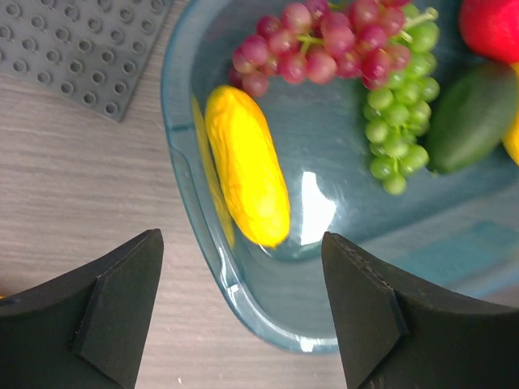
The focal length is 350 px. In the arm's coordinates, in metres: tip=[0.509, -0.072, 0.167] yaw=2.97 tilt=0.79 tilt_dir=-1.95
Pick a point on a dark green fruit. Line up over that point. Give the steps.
Dark green fruit: pixel (478, 104)
Where the gripper would land: (218, 213)
Gap right in the picture ≈ 0.199 m
Gap up in the picture ≈ 0.076 m
Picture right, in the arm's axes = (cos(yaw), sin(yaw)) = (cos(2.97), sin(2.97)) = (-0.985, 0.171)
Picture up, in the arm's axes = (-sin(yaw), cos(yaw)) = (-0.171, -0.985)
Move = gap right × picture right + gap up × picture up = 0.199 × (-0.985, 0.171) + 0.076 × (-0.171, -0.985) = (-0.209, -0.041) m
New position = tip + move = (0.509, -0.072) + (-0.209, -0.041) = (0.300, -0.113) m
Length of the move = √((-0.209)² + (-0.041)²) = 0.213 m
Lined up before the move (within 0.02 m)? 0.213 ≥ 0.02, so no
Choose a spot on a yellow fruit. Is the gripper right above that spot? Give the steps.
Yellow fruit: pixel (248, 169)
Where the gripper would land: (218, 213)
Gap right in the picture ≈ 0.024 m
Gap up in the picture ≈ 0.026 m
Picture right, in the arm's axes = (cos(yaw), sin(yaw)) = (cos(2.97), sin(2.97)) = (-0.985, 0.171)
Picture up, in the arm's axes = (-sin(yaw), cos(yaw)) = (-0.171, -0.985)
Move = gap right × picture right + gap up × picture up = 0.024 × (-0.985, 0.171) + 0.026 × (-0.171, -0.985) = (-0.028, -0.022) m
New position = tip + move = (0.509, -0.072) + (-0.028, -0.022) = (0.481, -0.094) m
Length of the move = √((-0.028)² + (-0.022)²) = 0.036 m
Lined up (within 0.02 m)? 0.036 ≥ 0.02, so no
